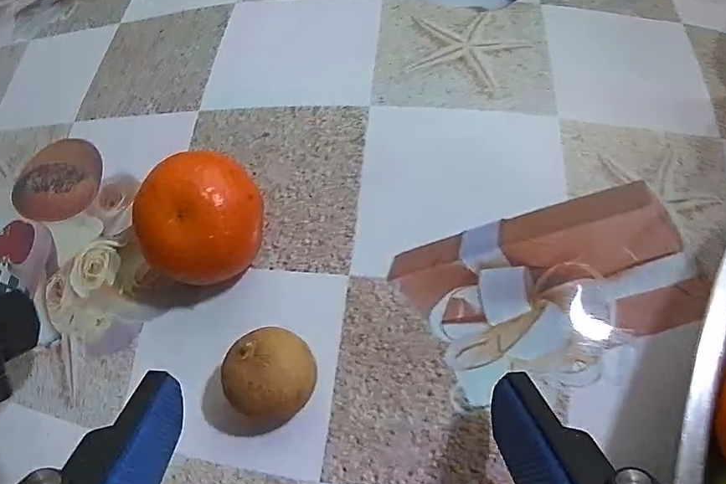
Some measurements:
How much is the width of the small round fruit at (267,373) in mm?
24 mm.

